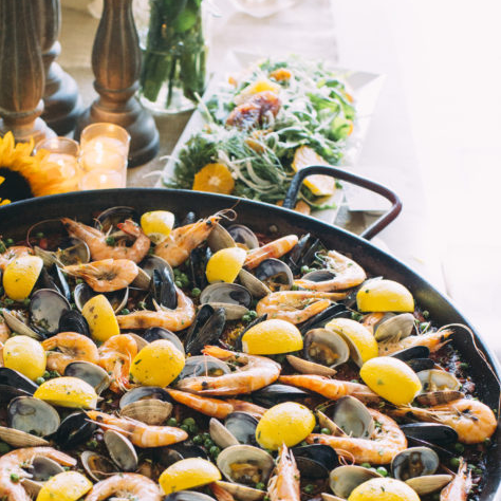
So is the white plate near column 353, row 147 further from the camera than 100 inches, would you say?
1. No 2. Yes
1
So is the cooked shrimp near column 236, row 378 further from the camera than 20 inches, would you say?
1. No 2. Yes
2
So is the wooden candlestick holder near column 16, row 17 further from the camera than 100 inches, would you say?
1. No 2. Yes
1
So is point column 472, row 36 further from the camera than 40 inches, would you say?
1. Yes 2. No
1
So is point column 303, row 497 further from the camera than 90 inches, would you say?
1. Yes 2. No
2
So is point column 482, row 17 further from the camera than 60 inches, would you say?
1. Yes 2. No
1
